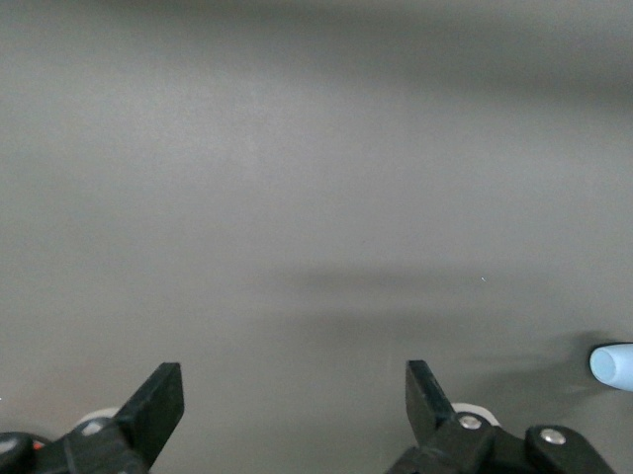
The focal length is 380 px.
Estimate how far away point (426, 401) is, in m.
0.119
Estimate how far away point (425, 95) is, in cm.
52.9
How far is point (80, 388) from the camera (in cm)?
55.1
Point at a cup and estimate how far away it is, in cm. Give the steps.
Position in the image: (613, 366)
Edges: (610, 344), (610, 386)
Size in pixels = 386 - 344 = 42 px
True size ~ 6.1 cm
Depth = focal length * true size / size in pixels = 380 * 6.1 / 42 = 55.2 cm
